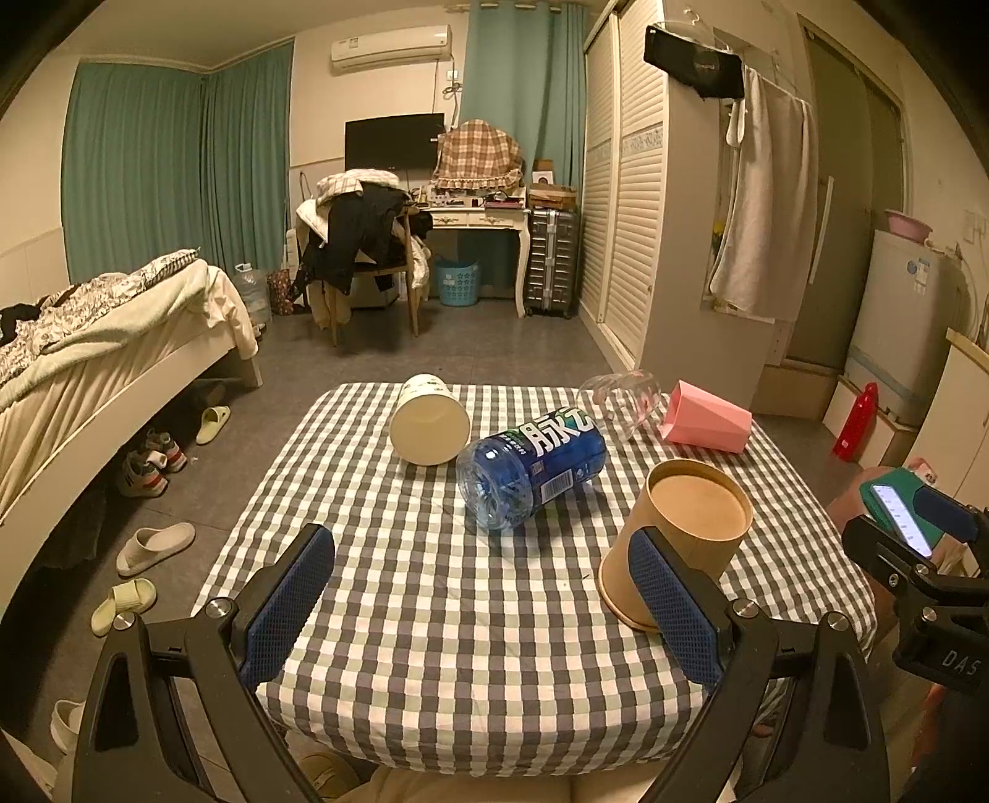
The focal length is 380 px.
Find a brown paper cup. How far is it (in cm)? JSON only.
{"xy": [680, 530], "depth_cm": 17.4}
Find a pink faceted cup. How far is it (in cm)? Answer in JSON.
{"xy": [705, 420], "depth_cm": 35.6}
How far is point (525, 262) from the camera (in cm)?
222.0
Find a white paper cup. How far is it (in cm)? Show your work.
Position in the image: (429, 420)
Opposite edges: (393, 448), (457, 398)
Size in pixels = sqrt((457 - 393)^2 + (448 - 398)^2) = 81 px
Actual size ≈ 7.3 cm
Depth = focal length * actual size / size in pixels = 380 * 7.3 / 81 = 34.2 cm
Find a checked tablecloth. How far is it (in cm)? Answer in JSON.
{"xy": [464, 606], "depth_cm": 22.7}
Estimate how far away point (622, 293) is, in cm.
170.9
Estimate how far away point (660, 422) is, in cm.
42.6
